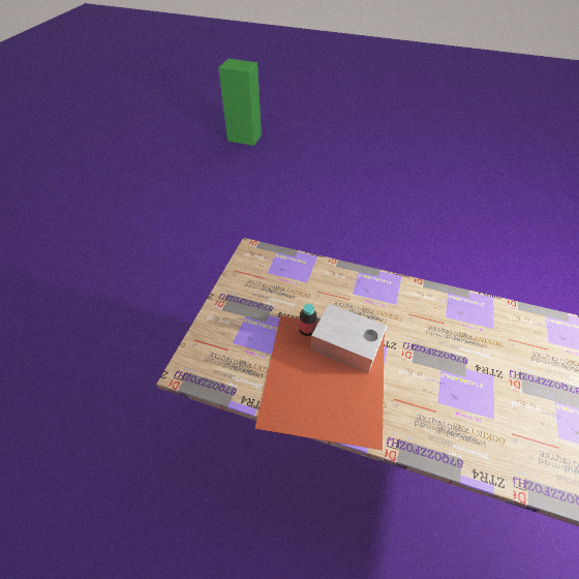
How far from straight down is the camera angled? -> about 40°
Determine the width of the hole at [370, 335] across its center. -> about 4.1 cm
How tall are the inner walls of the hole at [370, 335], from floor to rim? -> about 2.5 cm
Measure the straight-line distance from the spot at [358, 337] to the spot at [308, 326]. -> about 14.4 cm
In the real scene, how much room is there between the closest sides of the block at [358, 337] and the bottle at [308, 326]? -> about 1.2 cm
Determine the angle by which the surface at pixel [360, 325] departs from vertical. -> about 89°
